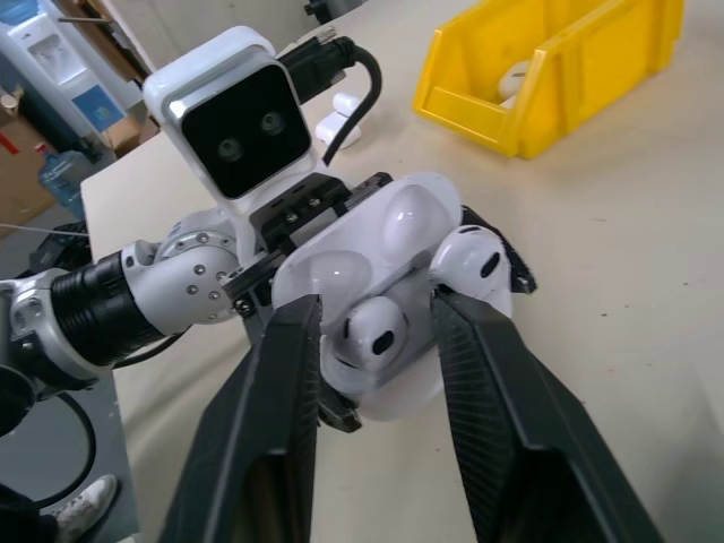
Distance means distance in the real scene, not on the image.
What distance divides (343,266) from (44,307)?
203 mm

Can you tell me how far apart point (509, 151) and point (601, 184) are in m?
0.064

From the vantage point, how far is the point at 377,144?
41.7 centimetres

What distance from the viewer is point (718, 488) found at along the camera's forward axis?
15.7 centimetres

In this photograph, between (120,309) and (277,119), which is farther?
(120,309)

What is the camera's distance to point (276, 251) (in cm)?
16.9

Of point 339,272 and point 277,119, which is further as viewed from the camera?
point 277,119

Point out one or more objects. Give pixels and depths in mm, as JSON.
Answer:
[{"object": "earbuds", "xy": [377, 332], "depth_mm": 110}]

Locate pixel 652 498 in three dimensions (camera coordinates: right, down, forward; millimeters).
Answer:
(110, 84, 162)

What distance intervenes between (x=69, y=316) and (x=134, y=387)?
98 mm

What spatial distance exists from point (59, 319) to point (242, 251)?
11.7 cm

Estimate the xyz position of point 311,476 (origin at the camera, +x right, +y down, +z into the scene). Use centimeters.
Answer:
(-0.7, 3.3, 7.0)

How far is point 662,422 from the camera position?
178mm

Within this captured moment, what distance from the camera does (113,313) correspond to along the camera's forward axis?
239mm

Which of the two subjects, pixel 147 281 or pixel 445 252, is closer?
pixel 445 252

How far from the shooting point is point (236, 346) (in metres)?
0.304

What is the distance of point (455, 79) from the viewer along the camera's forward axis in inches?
14.76

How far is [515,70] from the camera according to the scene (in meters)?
0.374
